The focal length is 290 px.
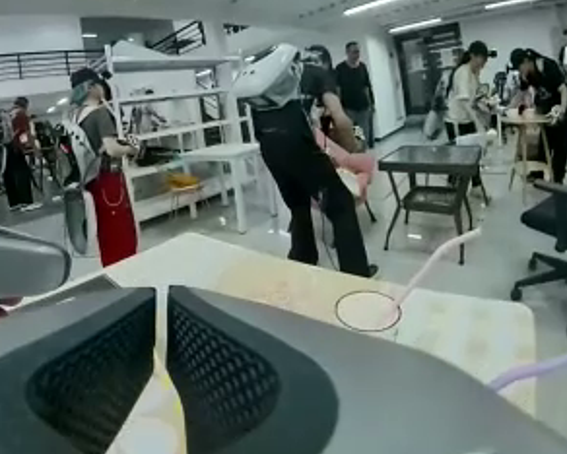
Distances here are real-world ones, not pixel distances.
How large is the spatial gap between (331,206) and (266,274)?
3.654ft

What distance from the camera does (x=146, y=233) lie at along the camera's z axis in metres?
2.80

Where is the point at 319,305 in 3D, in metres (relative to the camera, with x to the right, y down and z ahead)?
(0.064, 0.135, 0.549)

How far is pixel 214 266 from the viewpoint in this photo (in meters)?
0.68

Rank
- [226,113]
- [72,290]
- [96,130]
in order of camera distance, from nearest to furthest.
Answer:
[72,290], [96,130], [226,113]

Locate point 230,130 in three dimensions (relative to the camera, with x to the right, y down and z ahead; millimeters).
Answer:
(-721, -1376, 4117)

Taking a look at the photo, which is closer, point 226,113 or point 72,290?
point 72,290

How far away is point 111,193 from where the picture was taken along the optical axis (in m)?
1.70

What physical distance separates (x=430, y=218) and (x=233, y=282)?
2.48 m

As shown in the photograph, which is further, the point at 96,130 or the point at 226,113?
the point at 226,113

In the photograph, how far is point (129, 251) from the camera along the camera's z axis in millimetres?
1861

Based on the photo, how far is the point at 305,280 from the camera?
0.62 meters

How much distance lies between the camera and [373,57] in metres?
5.29

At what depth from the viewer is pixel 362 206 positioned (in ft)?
10.15

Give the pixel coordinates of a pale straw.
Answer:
[428, 264]

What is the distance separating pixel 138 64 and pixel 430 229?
326.6 centimetres

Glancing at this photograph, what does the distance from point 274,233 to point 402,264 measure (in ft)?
3.70

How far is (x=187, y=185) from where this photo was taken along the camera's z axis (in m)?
2.71
